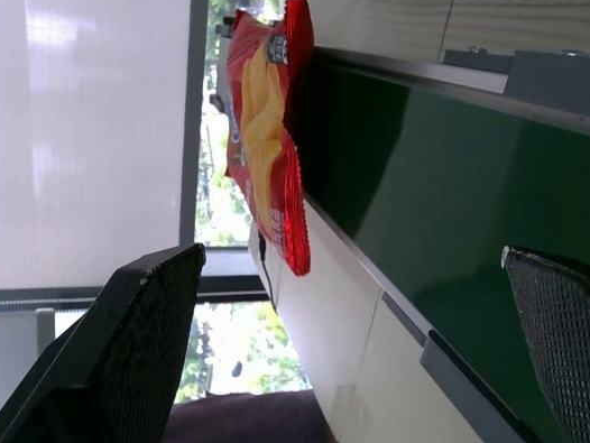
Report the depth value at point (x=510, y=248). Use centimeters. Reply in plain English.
9.6 centimeters from the camera.
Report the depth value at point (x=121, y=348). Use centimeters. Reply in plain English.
6.4 centimeters from the camera.
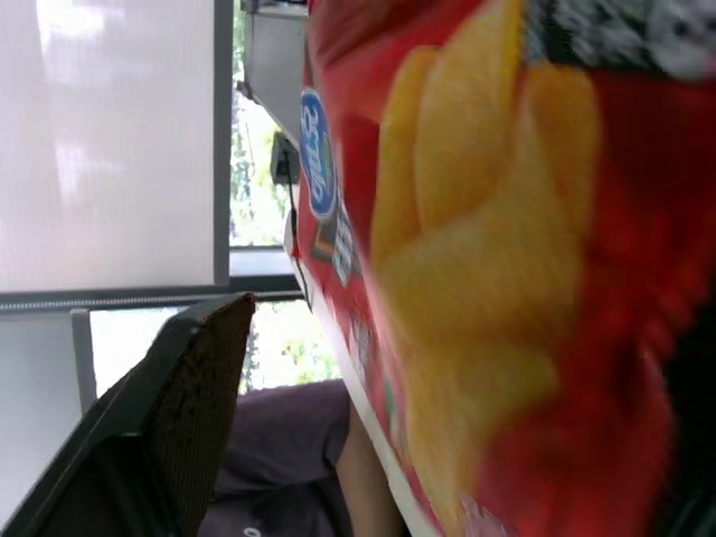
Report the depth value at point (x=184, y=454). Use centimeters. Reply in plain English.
6.9 centimeters from the camera.
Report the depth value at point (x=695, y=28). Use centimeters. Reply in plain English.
6.3 centimeters from the camera.
